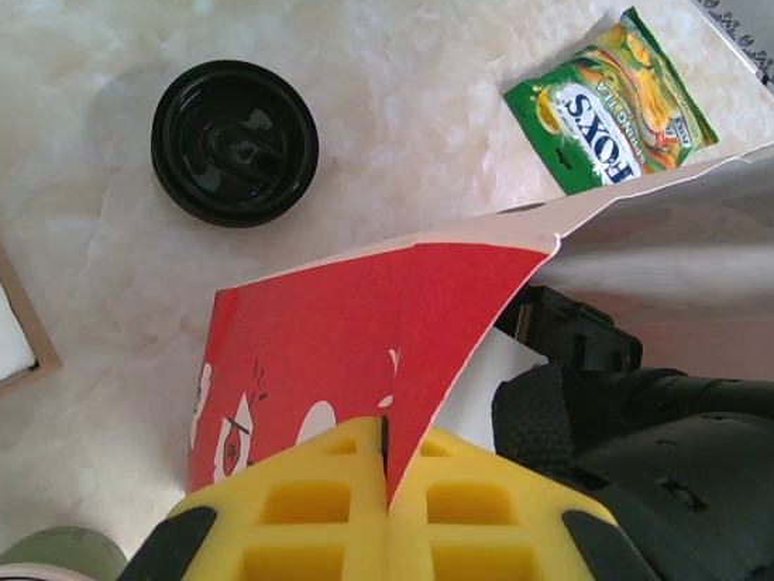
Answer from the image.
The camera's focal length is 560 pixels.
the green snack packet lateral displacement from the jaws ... 17 centimetres right
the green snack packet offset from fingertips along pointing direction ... 35 centimetres
